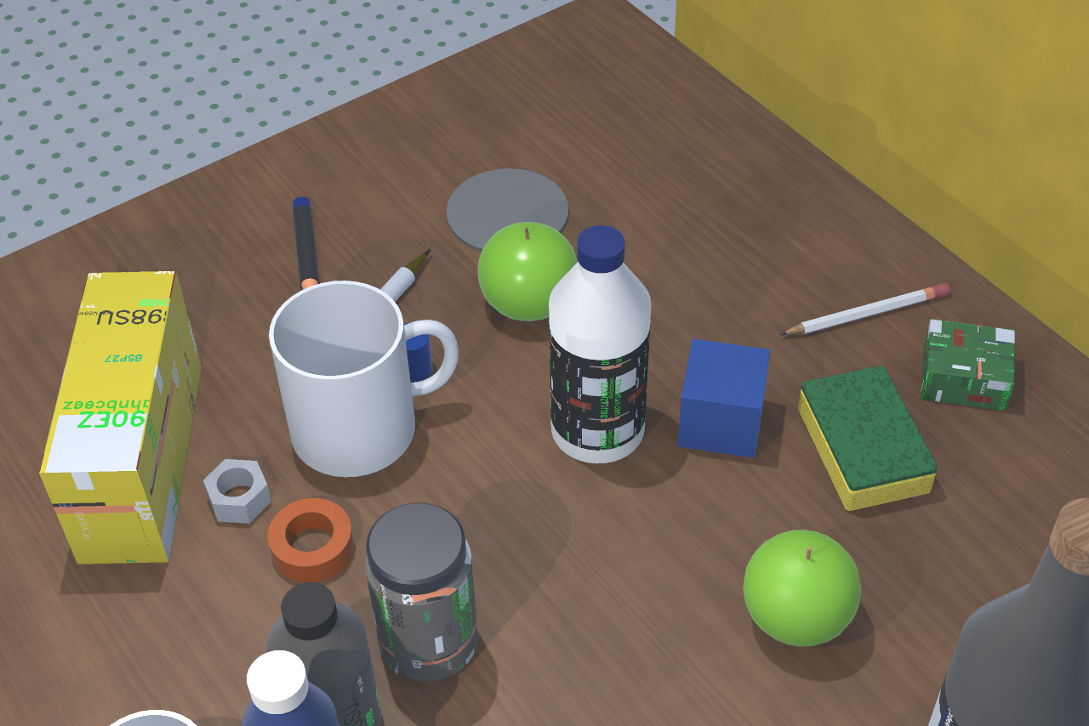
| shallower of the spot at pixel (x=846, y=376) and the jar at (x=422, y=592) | The jar at (x=422, y=592) |
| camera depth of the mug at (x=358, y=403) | 1.039m |
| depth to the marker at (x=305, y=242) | 1.229m |
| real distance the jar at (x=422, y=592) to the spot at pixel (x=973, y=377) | 0.439m |
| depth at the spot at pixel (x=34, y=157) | 2.672m |
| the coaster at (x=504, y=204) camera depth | 1.271m |
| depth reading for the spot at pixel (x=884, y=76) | 1.357m |
